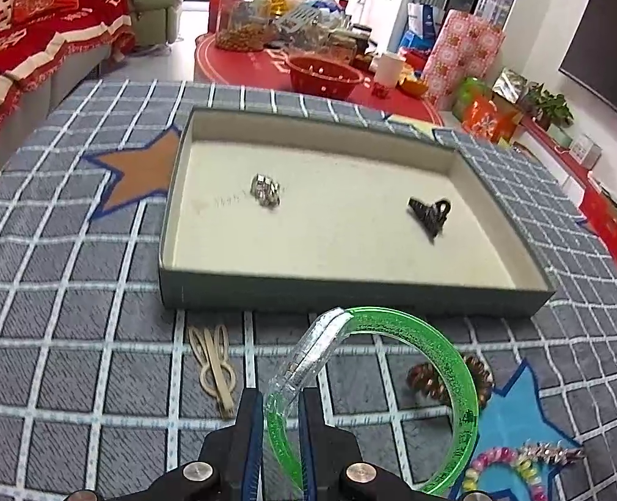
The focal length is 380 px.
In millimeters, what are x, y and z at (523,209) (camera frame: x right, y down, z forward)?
(275, -61, 428)

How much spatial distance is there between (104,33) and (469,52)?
7.376ft

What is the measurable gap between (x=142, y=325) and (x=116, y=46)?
2258 mm

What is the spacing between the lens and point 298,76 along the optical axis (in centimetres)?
76.4

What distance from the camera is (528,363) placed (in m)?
0.242

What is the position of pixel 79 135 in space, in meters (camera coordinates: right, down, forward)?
(-0.232, -0.128, 0.326)

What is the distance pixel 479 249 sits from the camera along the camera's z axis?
0.325 meters

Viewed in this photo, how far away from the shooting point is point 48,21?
1142 mm

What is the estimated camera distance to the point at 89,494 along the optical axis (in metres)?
0.054

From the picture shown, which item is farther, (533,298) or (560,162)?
(560,162)

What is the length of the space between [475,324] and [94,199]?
30.6cm

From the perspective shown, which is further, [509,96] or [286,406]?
[509,96]

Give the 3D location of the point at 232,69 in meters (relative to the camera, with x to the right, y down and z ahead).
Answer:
(-0.186, -0.475, 0.887)

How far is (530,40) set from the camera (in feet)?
6.914

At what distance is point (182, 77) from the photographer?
76.24 inches

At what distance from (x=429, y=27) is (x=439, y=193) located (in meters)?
3.017

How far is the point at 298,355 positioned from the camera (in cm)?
13.5

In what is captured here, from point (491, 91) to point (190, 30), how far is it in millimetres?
2552

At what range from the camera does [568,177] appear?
1685 millimetres

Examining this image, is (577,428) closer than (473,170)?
Yes

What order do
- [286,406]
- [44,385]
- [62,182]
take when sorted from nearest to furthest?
1. [286,406]
2. [44,385]
3. [62,182]

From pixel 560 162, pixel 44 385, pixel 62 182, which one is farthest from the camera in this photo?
pixel 560 162

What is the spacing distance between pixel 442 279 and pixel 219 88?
14.60 inches
